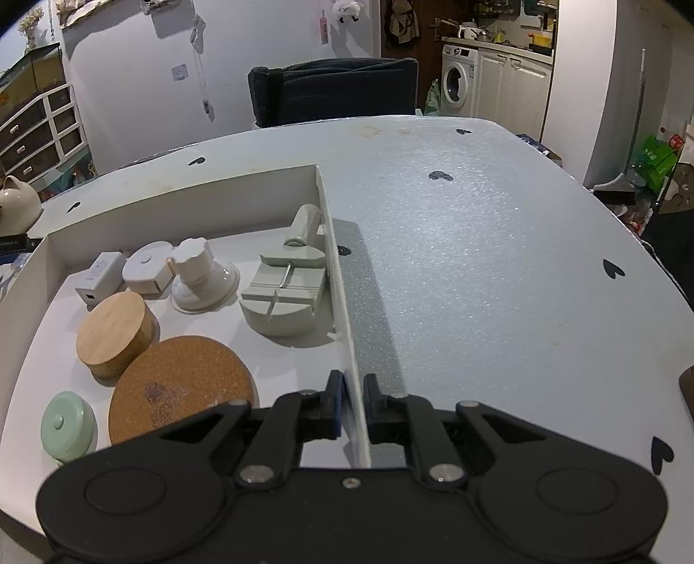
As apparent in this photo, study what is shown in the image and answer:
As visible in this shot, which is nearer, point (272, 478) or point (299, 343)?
point (272, 478)

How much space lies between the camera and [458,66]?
80.35 inches

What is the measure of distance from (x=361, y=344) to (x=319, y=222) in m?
0.104

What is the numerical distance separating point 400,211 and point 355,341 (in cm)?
14.7

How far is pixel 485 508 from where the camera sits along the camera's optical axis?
0.144ft

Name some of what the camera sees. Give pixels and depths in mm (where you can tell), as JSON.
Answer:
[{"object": "dark chair", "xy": [335, 90], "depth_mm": 572}, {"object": "shallow white box", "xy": [329, 244]}, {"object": "mint round tin", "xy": [67, 422]}, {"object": "cork coaster", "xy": [179, 391], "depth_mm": 156}, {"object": "wooden lid", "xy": [115, 332], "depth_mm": 174}, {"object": "white suction knob", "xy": [200, 282], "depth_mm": 205}]

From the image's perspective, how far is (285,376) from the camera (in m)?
0.173

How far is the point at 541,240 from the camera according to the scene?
0.253 metres

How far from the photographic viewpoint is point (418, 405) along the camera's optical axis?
0.086m

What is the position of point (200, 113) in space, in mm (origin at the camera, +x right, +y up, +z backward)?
(-541, 657, -903)

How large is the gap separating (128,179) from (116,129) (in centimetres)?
80.9

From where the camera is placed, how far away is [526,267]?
0.229 meters

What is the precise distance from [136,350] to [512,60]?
230.7 centimetres

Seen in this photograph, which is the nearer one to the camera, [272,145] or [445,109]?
[272,145]

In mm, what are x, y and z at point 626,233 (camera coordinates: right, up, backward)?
(311, 77, -266)

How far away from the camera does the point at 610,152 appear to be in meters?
1.080

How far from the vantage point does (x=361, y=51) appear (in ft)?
2.761

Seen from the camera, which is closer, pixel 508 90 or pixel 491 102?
pixel 508 90
